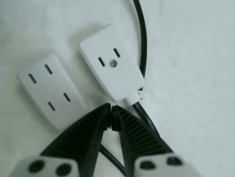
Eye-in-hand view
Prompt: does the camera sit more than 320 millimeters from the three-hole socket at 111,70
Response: no

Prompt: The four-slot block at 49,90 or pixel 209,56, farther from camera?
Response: The more distant is pixel 209,56.

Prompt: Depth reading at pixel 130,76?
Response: Estimated at 132 millimeters.

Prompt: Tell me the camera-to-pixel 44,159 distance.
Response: Pixel 44,159 sits about 73 millimeters away.

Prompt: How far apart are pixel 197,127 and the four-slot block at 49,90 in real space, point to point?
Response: Roughly 136 millimeters.

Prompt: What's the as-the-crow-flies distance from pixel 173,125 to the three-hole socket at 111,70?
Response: That's roughly 77 millimeters.

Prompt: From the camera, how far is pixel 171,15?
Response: Depth: 146 millimeters.

